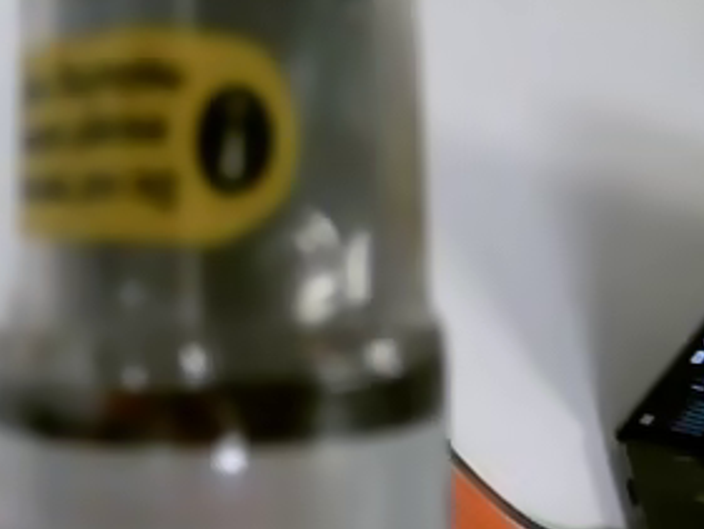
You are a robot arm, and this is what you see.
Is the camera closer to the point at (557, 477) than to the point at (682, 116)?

Yes

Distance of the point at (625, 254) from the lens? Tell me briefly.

The depth of the point at (625, 254) is 625 millimeters.

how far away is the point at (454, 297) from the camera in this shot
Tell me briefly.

The distance between the lens and the point at (454, 297) is 537 millimeters.

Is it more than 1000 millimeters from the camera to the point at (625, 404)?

No

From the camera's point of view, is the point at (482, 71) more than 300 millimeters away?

Yes

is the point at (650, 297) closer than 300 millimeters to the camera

No

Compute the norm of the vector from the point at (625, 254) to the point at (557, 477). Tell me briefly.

distance from the point at (625, 254) to the point at (557, 477) is roughly 194 millimeters

